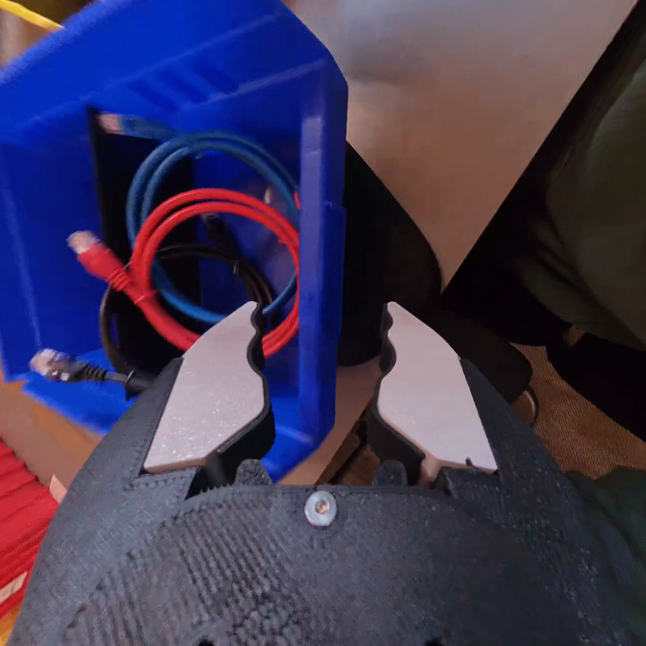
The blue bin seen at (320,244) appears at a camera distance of 13.8 centimetres.
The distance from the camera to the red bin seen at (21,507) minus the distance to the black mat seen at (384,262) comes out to 19.6 centimetres.
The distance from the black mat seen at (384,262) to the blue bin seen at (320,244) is 6.7 centimetres.
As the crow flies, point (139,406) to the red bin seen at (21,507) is 54.6 centimetres.
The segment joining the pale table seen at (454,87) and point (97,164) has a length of 23.0 centimetres.
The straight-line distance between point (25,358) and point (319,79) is 33.1 centimetres.
